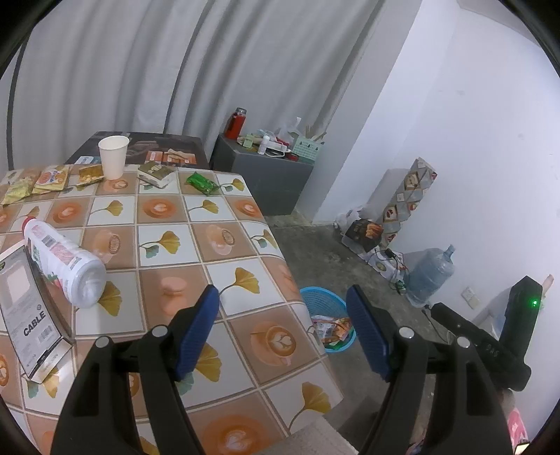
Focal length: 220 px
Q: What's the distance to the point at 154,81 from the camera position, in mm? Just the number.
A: 656
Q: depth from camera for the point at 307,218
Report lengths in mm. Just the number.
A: 1583
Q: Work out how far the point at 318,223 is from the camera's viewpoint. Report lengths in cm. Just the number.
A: 161.9
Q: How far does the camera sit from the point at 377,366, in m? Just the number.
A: 0.067
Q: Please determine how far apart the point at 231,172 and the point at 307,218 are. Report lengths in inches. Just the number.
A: 29.0
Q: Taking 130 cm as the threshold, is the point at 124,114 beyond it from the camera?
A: no
